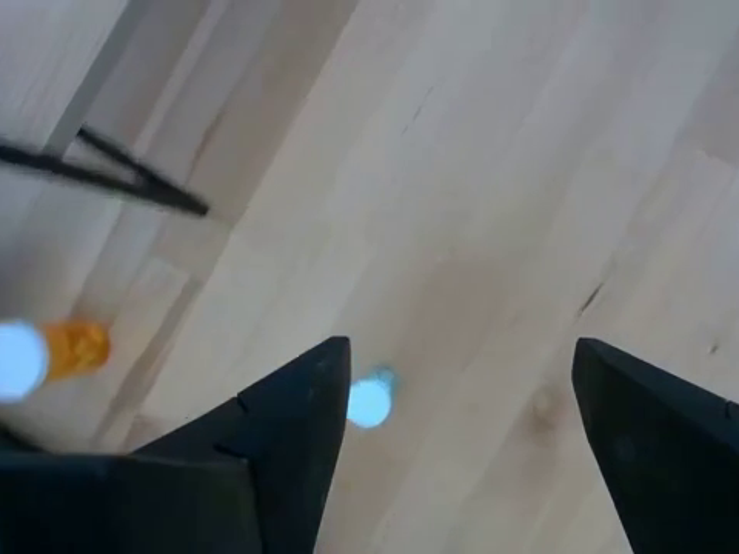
- Fingertips: closer than 230 millimeters to the orange bottle located at (42, 353)?
(A) No (B) Yes
- (A)
- Fingertips: closer than 100 millimeters to the small pale-capped bottle located at (368, 402)?
(A) Yes (B) No
- (B)
